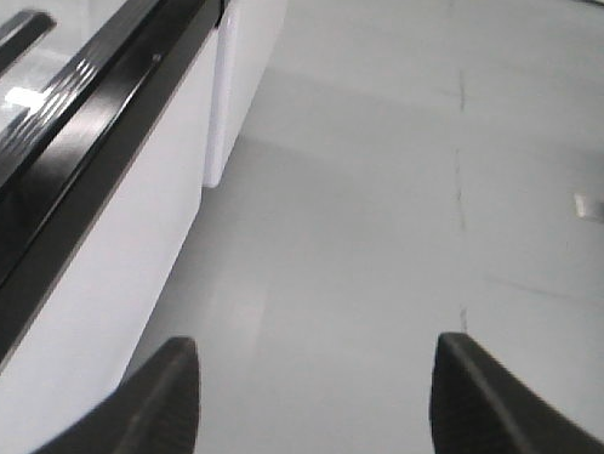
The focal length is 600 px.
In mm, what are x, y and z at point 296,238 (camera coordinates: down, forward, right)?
(31, 1615, -15)

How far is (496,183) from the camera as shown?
1988mm

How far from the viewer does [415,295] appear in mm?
1555

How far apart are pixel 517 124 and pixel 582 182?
354 millimetres

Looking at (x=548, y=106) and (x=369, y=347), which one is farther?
(x=548, y=106)

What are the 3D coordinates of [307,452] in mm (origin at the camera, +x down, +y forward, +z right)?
(449, 1201, 11)

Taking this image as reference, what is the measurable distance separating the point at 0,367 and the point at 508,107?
2.31 meters

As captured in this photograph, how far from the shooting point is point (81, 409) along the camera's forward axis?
699mm

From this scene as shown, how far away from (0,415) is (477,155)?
1.87m

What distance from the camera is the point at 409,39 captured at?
104.69 inches

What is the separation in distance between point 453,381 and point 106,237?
544mm

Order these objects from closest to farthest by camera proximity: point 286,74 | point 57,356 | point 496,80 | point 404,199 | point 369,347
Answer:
point 57,356
point 369,347
point 404,199
point 286,74
point 496,80

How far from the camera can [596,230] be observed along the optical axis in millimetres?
1917

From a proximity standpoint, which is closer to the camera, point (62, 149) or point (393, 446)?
point (62, 149)

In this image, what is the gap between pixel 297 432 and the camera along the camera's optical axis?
1.22 meters

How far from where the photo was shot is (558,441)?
0.08 m

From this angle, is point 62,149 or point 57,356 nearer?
point 62,149

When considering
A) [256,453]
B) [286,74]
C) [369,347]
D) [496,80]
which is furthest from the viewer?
[496,80]

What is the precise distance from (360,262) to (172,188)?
82.4 centimetres

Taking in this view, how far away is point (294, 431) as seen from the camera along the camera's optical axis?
1.23m

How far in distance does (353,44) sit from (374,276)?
1.29 metres

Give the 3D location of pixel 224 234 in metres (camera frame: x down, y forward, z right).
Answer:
(0.021, 1.573, -0.201)

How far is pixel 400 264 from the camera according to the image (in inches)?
64.03
